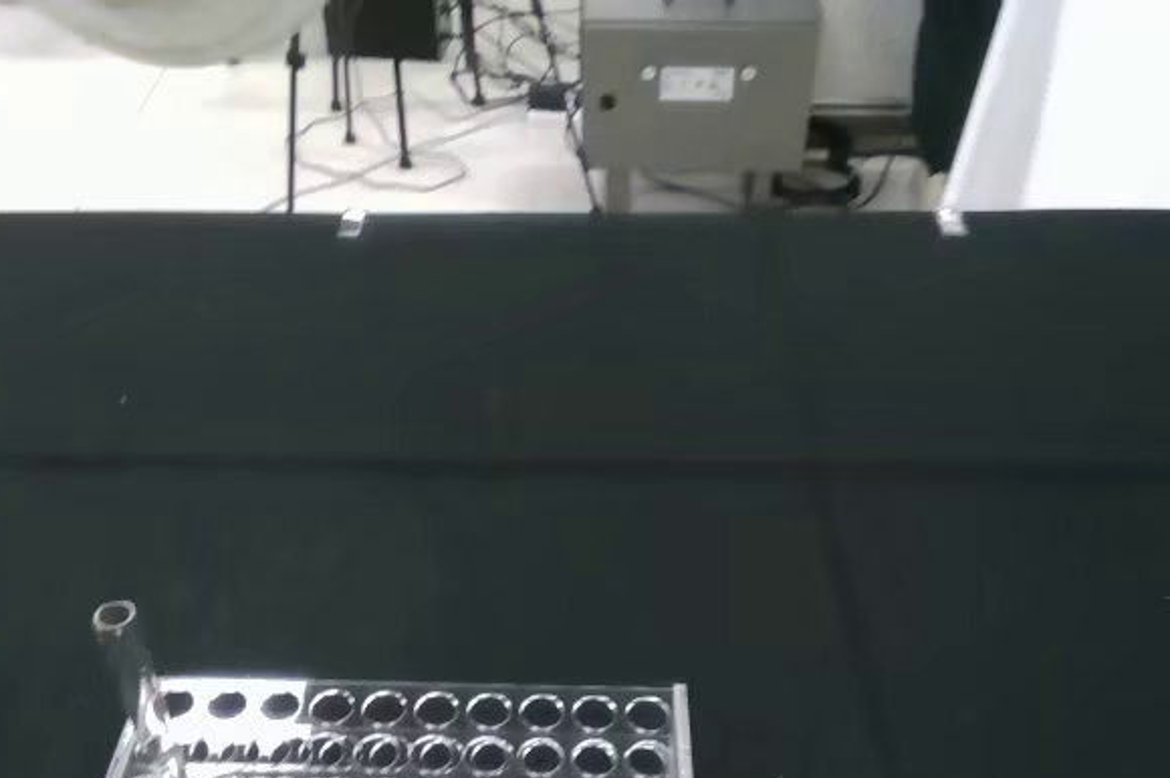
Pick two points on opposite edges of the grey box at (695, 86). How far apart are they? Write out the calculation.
True size ≈ 41.6 cm
Opposite edges: (583, 86), (811, 86)
Apparent size = 811 − 583 = 228 px
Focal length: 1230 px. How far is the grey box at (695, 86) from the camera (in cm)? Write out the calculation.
Depth = focal length × true size / apparent size = 1230 × 41.6 / 228 = 224.4 cm
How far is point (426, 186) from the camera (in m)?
2.671
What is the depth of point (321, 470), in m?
0.797
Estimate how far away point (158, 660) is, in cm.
67.5
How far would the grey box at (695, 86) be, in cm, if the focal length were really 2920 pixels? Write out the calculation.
Depth = focal length × true size / apparent size = 2920 × 41.6 / 228 = 532.8 cm
